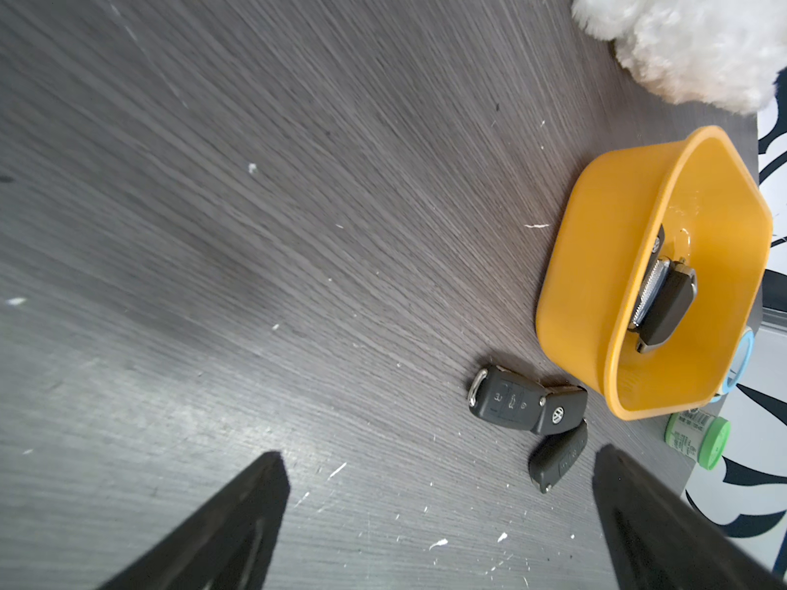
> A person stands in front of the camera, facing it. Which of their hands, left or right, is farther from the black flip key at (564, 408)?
right
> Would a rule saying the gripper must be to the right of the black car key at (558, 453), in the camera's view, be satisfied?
no
